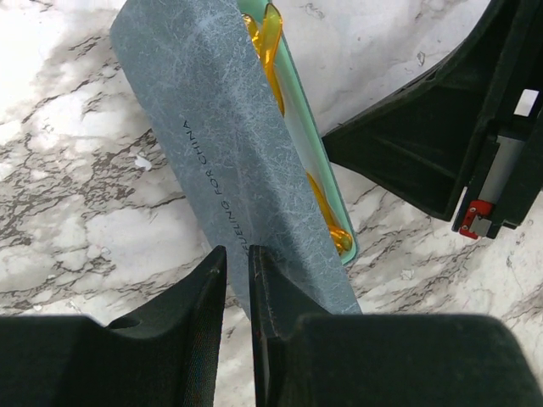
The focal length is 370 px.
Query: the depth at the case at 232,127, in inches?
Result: About 4.8 inches
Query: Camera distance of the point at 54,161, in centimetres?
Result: About 17.5 centimetres
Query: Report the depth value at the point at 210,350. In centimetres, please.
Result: About 9.7 centimetres
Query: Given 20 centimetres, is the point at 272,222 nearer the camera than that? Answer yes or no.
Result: Yes
